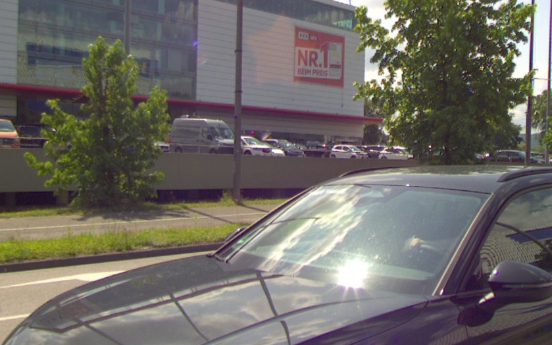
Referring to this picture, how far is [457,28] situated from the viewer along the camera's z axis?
79.8 ft

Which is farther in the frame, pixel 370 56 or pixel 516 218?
pixel 370 56

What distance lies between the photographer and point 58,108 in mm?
16338

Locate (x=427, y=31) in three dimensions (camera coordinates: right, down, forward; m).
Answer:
(6.15, -5.50, 26.46)

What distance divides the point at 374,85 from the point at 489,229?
945 inches

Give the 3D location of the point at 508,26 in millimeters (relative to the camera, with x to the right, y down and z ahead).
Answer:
(9200, -5556, 25833)

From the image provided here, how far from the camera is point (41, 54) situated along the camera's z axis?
241 ft

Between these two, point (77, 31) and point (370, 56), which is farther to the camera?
point (77, 31)

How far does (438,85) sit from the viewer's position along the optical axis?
27475 millimetres

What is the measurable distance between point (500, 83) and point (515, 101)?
342 cm

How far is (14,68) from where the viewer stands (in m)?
71.3

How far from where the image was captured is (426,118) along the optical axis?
86.1ft

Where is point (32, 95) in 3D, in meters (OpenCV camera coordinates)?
(-26.85, -8.12, 71.81)

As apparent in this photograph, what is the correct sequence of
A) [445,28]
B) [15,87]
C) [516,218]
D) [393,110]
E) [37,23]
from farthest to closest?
[37,23] → [15,87] → [393,110] → [445,28] → [516,218]

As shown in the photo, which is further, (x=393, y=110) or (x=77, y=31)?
(x=77, y=31)

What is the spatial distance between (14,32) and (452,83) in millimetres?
59261

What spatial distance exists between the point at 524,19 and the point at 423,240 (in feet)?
79.5

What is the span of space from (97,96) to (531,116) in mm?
20073

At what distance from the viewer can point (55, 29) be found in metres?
74.5

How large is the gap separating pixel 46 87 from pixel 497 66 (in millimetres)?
55185

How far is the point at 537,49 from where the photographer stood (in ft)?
94.7

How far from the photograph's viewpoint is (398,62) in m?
26.3

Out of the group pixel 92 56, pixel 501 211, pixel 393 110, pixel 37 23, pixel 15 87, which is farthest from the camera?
pixel 37 23
